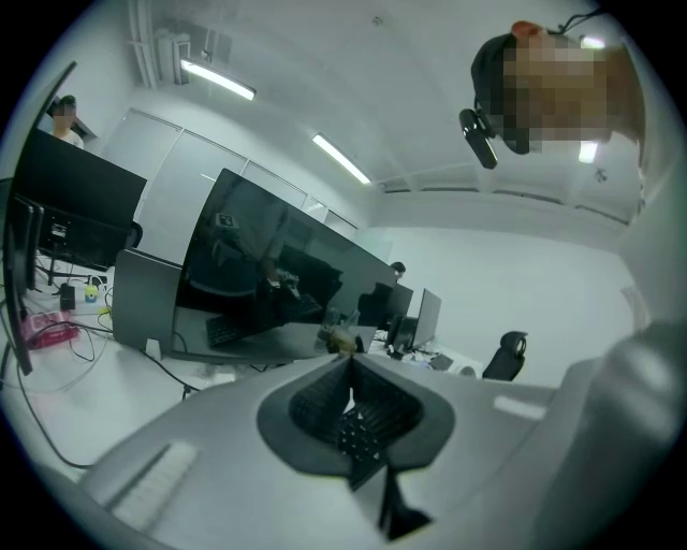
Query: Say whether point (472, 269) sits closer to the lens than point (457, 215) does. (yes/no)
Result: Yes.
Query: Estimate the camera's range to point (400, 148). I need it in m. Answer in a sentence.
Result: Relative to the camera, point (400, 148) sits at a depth of 2.39 meters.
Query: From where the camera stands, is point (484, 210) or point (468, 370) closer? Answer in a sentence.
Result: Comparing how far point (484, 210) and point (468, 370) are from the camera, the nearer is point (468, 370).
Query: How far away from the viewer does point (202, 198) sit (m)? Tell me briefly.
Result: The photo places point (202, 198) at a depth of 1.74 meters.
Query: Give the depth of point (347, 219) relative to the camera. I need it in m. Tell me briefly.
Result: Measured from the camera, point (347, 219) is 3.49 meters away.
